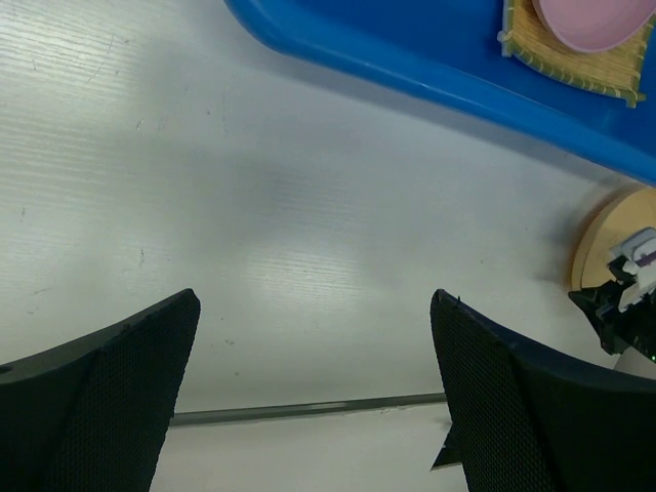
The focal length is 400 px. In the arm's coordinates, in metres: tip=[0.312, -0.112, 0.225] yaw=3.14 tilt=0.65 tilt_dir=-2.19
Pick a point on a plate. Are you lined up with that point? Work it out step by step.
Plate: at (589, 23)
Going straight down, the gripper lands at: (217, 184)
Gap right in the picture: about 0.366 m
Gap up in the picture: about 0.139 m
Picture right, in the arm's axes = (cos(yaw), sin(yaw)) = (cos(3.14), sin(3.14)) = (-1.000, 0.002)
Picture up, in the arm's axes = (-sin(yaw), cos(yaw)) = (-0.002, -1.000)
Move = gap right * picture right + gap up * picture up = 0.366 * (-1.000, 0.002) + 0.139 * (-0.002, -1.000) = (-0.366, -0.138) m
Goal = tip + move = (0.312, -0.112) + (-0.366, -0.138) = (-0.054, -0.250) m
Length of the move = sqrt((-0.366)^2 + (-0.138)^2) = 0.391 m
Lined up (within 0.02 m)? 0.391 >= 0.02, so no
